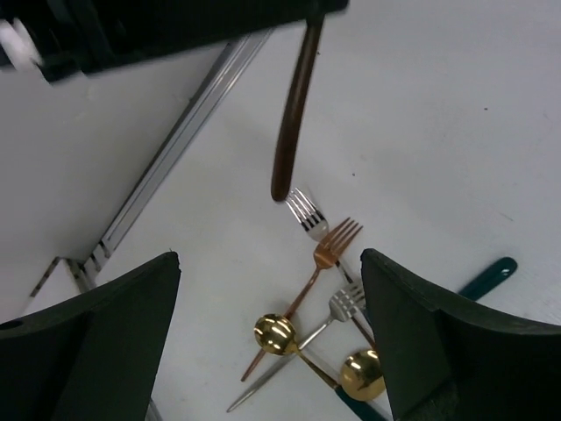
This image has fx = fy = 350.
(1) What's the distance to the wooden spoon at <294, 114> from the camera position? Roughly is fine.
Solution: 5 in
(2) What's the distance to the copper fork at <329, 251> from the camera position? Roughly is fine.
Solution: 14 in
(3) What's the distance to the spot at pixel <202, 73> from the camera position? Roughly is fine.
Solution: 24 in
(4) What's the distance to the gold spoon at <276, 333> from the camera position? Roughly is fine.
Solution: 14 in
(5) What's the distance to the spot at pixel <216, 300> from the camera position? Roughly is fine.
Solution: 17 in
(6) What's the distance to the metal rail at <175, 148> from the camera position? Roughly is fine.
Solution: 22 in
(7) Is the spot at pixel <129, 243> farther from the camera than the silver fork at <307, 216>, or is it the other way around?
Solution: the spot at pixel <129, 243>
